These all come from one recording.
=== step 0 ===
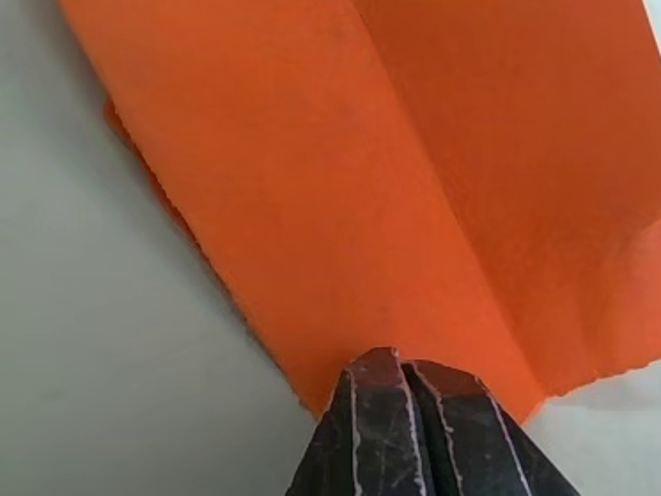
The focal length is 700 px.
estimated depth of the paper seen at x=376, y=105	12.3 centimeters
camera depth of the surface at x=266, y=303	10.1 centimeters
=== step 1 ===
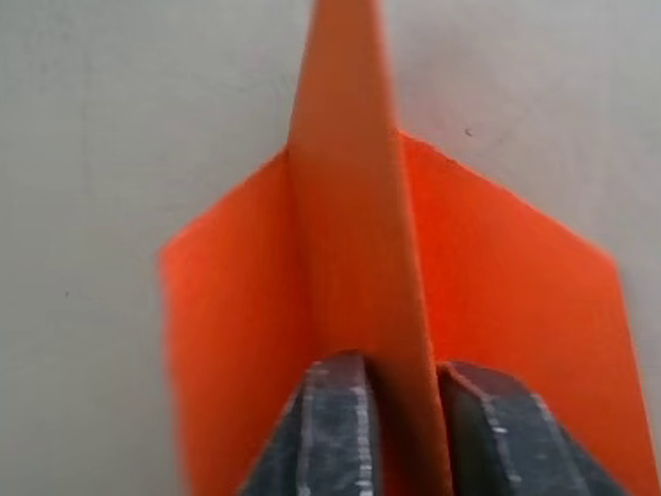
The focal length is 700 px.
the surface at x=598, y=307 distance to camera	11.6 centimeters
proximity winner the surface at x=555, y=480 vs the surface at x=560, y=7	the surface at x=555, y=480
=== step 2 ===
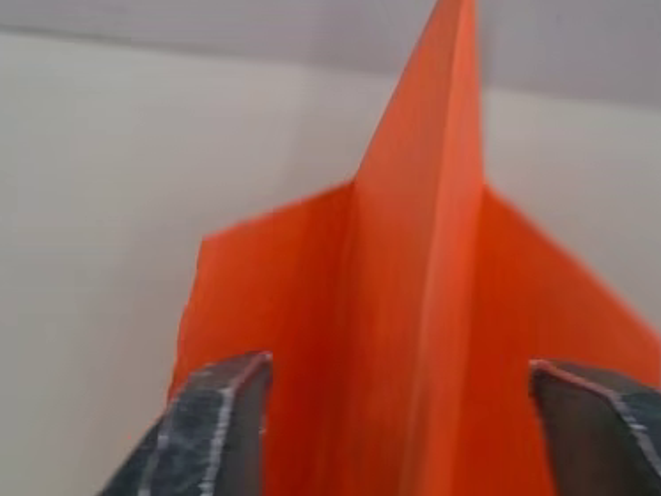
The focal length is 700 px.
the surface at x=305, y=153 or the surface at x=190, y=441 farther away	the surface at x=305, y=153
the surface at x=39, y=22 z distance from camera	19.5 centimeters
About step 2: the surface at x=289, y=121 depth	18.3 centimeters
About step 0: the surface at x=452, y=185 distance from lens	12.8 centimeters
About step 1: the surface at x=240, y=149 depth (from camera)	15.0 centimeters
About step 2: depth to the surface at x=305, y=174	17.5 centimeters
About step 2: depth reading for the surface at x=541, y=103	19.1 centimeters
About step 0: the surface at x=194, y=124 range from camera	10.5 centimeters
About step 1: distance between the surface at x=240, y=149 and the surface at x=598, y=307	7.9 centimeters
